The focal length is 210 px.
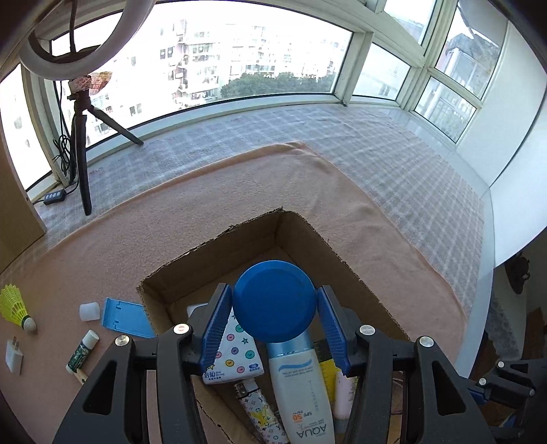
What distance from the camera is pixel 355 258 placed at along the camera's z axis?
0.275m

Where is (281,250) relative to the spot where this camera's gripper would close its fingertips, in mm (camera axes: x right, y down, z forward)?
(9, -13, 124)

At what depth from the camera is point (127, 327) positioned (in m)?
0.170

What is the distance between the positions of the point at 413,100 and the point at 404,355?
1510 mm

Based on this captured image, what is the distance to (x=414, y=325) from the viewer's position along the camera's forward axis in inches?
8.95

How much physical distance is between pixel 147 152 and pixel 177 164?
91 millimetres

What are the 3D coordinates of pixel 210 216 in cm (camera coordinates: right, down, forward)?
(-8.8, -2.2, 27.5)

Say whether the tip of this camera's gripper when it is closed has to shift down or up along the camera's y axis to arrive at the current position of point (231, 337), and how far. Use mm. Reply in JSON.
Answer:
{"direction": "down", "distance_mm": 55}

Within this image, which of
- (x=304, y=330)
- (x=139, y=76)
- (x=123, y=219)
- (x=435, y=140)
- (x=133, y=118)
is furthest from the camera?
(x=435, y=140)

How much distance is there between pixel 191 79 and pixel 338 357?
544 mm

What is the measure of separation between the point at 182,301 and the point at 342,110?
74.1cm

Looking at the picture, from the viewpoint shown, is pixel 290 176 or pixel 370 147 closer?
pixel 290 176

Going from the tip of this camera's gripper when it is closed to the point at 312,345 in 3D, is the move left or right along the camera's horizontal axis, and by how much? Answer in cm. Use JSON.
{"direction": "right", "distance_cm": 3.6}

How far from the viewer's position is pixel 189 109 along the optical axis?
16.43 inches

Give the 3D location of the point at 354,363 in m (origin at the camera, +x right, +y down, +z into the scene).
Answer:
(0.029, 0.047, 0.061)

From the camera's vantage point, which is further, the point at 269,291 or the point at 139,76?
the point at 139,76

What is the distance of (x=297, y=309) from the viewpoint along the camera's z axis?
4.21 inches

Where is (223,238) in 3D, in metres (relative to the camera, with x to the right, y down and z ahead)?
(-0.047, 0.005, 0.188)

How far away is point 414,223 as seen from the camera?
348 millimetres

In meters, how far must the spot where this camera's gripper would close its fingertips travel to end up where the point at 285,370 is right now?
0.090

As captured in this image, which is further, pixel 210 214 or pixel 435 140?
pixel 435 140

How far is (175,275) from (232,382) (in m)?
0.117

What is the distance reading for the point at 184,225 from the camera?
0.259 m

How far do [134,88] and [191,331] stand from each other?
19.15 inches

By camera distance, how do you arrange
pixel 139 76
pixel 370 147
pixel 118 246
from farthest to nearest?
pixel 370 147
pixel 139 76
pixel 118 246

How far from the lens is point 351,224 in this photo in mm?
307

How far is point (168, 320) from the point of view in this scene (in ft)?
0.561
